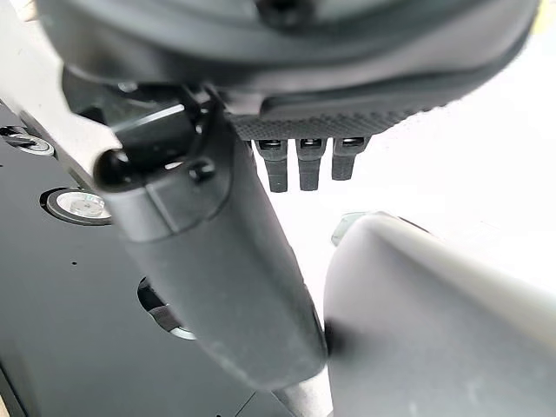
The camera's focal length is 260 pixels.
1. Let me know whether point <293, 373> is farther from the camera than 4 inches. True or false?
false
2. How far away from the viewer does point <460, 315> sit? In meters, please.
0.075 meters
